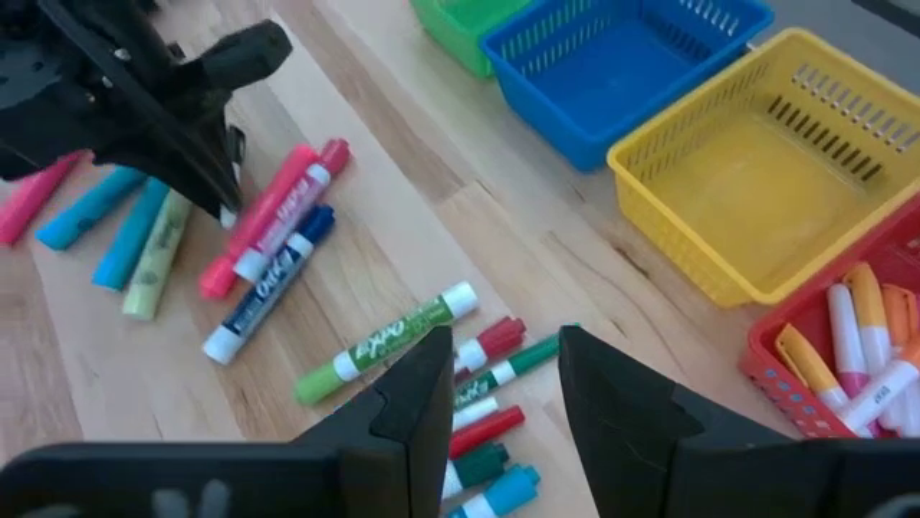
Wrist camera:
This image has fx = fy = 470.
Is the blue marker at (224, 343) sitting left or right of the fingertips?
Answer:
left
How much does the wrist need to advance for the fingertips to be even with the pink marker at (216, 281)? I need it in m. Number only.
Answer:
0.186
The gripper tips — how far from the green marker at (454, 302)? I need it in m. Number only.
Answer:
0.169
how far is the blue marker at (224, 343) off the gripper line vertically in the hand cam
I need it in m.
Answer:
down 0.091
Tell me whether the pink marker at (216, 281) is left or right of the end effector.
Answer:
left
